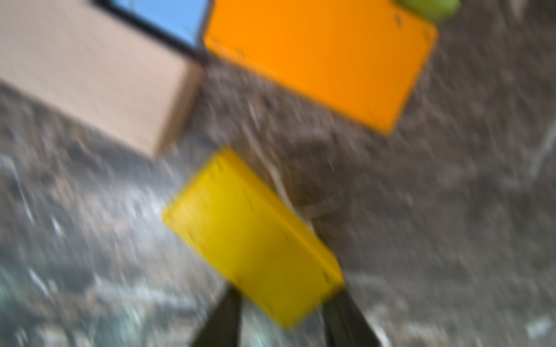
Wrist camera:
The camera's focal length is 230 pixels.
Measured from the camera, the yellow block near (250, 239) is 3.0 inches away.
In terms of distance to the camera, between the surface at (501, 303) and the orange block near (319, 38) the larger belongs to the surface at (501, 303).
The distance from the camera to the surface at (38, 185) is 3.5 inches.
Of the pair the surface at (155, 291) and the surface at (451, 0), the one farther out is the surface at (155, 291).
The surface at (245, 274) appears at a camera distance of 3.2 inches.
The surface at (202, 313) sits 4.1 inches from the camera.
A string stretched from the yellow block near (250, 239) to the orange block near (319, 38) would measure 2.3 inches.
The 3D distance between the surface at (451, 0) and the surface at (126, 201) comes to 4.7 inches.
